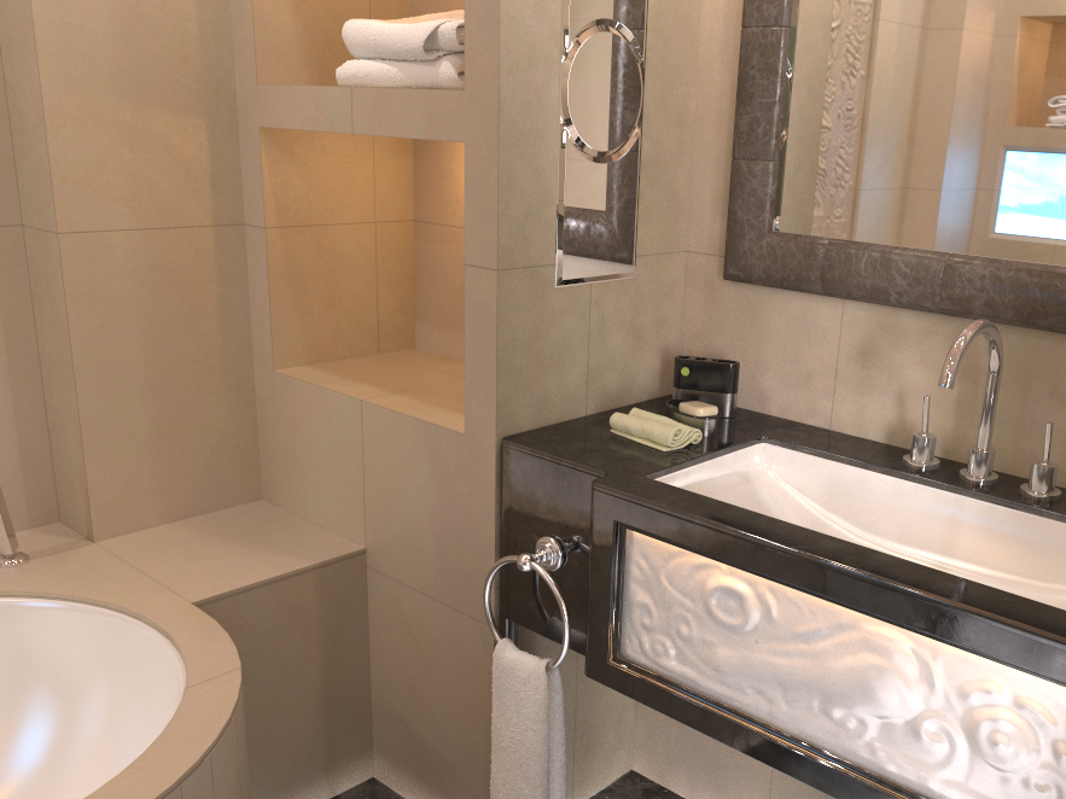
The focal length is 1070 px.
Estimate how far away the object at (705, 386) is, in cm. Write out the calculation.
Endpoints: (673, 386), (737, 386)
True size: about 12.1 cm
Size in pixels = 737 - 673 = 64 px
Depth = focal length * true size / size in pixels = 1070 * 12.1 / 64 = 202.3 cm
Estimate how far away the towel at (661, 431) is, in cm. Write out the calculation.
Endpoints: (611, 414), (697, 443)
True size: about 15.7 cm
Size in pixels = sqrt((697 - 611)^2 + (443 - 414)^2) = 91 px
Depth = focal length * true size / size in pixels = 1070 * 15.7 / 91 = 184.6 cm
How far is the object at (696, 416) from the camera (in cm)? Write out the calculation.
Endpoints: (667, 402), (716, 430)
True size: about 10.2 cm
Size in pixels = sqrt((716 - 667)^2 + (430 - 402)^2) = 56 px
Depth = focal length * true size / size in pixels = 1070 * 10.2 / 56 = 194.9 cm
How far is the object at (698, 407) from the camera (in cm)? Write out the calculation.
Endpoints: (677, 407), (718, 411)
True size: about 7.3 cm
Size in pixels = sqrt((718 - 677)^2 + (411 - 407)^2) = 41 px
Depth = focal length * true size / size in pixels = 1070 * 7.3 / 41 = 190.5 cm
